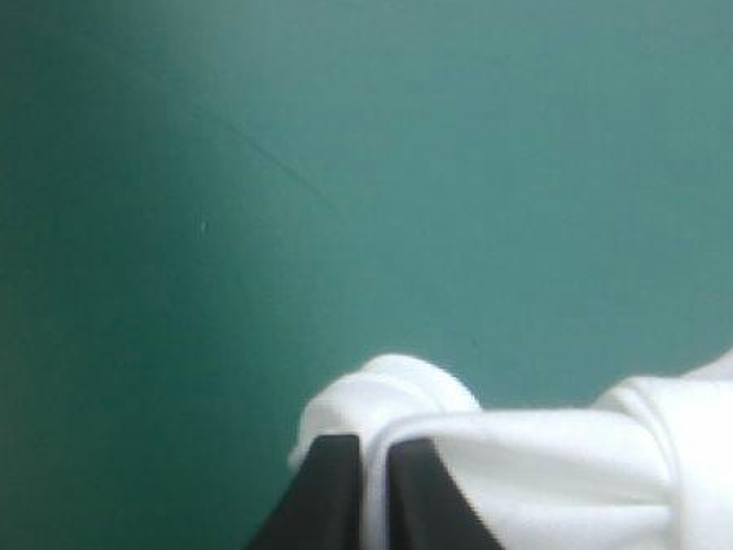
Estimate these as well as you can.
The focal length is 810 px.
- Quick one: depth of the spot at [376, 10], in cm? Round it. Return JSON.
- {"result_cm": 32}
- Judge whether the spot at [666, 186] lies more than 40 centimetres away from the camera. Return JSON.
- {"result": false}
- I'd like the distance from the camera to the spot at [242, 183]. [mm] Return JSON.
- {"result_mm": 286}
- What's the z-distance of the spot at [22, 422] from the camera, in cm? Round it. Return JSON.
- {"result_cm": 25}
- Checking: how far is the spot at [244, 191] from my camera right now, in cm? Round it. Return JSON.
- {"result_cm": 28}
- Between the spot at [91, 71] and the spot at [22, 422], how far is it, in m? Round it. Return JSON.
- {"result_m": 0.14}
